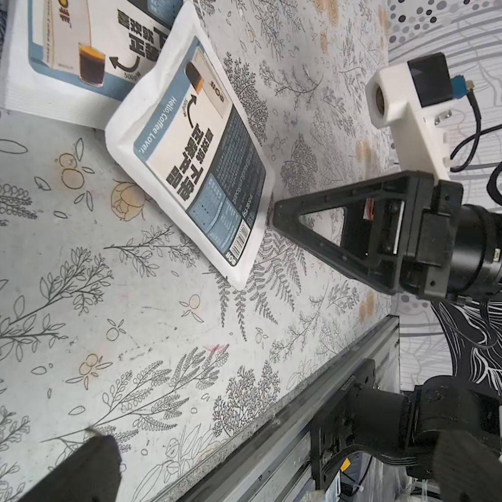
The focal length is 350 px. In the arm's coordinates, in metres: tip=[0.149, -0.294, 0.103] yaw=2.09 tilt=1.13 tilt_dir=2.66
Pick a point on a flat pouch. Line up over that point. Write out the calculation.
Flat pouch: pixel (94, 22)
Going straight down, the gripper lands at: (72, 389)
Gap right in the image ≈ -0.003 m
Gap up in the image ≈ 0.136 m
Image right, in the arm's axes = (cos(yaw), sin(yaw)) = (cos(2.09), sin(2.09)) = (-0.496, 0.868)
Image up, in the arm's axes = (-sin(yaw), cos(yaw)) = (-0.868, -0.496)
Move = gap right * image right + gap up * image up = -0.003 * (-0.496, 0.868) + 0.136 * (-0.868, -0.496) = (-0.117, -0.070) m
New position = tip + move = (0.149, -0.294) + (-0.117, -0.070) = (0.032, -0.364) m
Length of the move = sqrt((-0.117)^2 + (-0.070)^2) = 0.136 m
Lined up before the move (within 0.02 m)? 0.136 >= 0.02, so no
